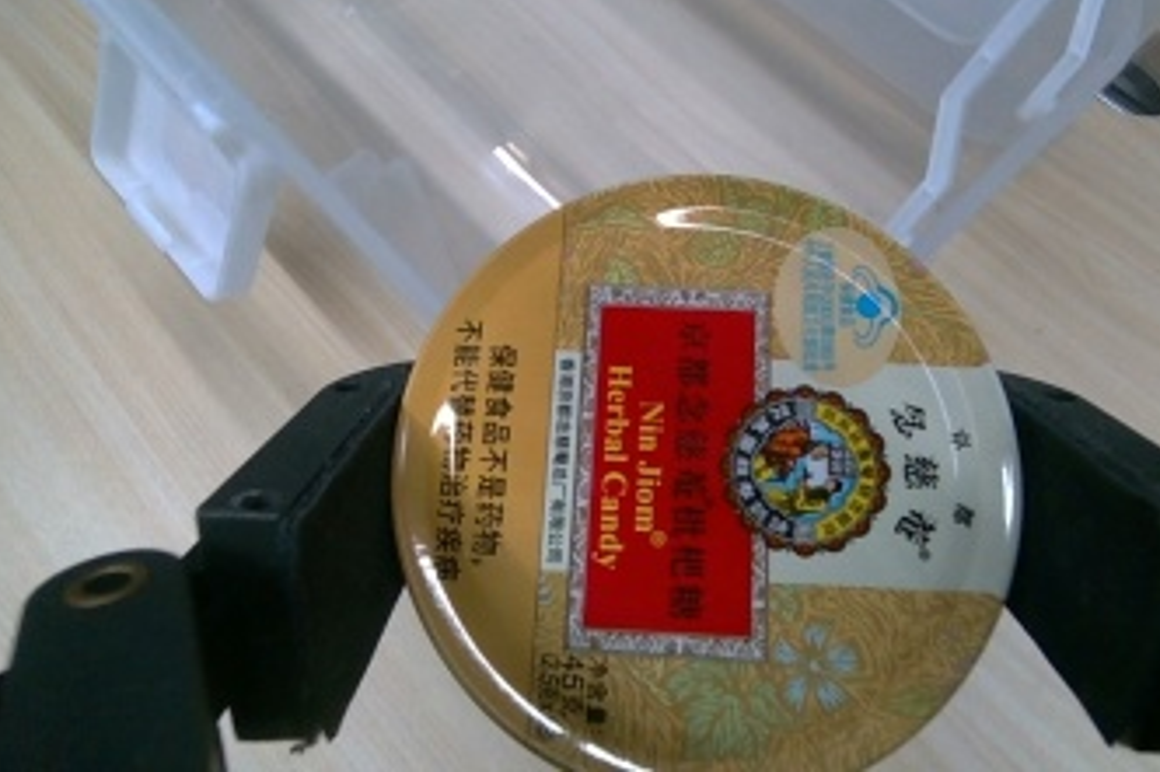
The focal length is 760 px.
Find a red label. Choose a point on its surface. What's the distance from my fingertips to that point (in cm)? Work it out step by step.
Where the fingertips would meet: at (673, 396), depth ≈ 11.2 cm
Red label: at (669, 557), depth ≈ 7.1 cm
Ahead = object depth − fingertip depth = 7.1 − 11.2 = -4.1 cm
Right of the fingertips ≈ -0.4 cm
Down from the fingertips ≈ 1.3 cm
Total distance = √(ahead² + right² + down²) = √((-4.1)² + (-0.4)² + 1.3²) = 4.3 cm
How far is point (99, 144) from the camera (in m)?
0.219
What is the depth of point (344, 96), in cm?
29.7
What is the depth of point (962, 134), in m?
0.165
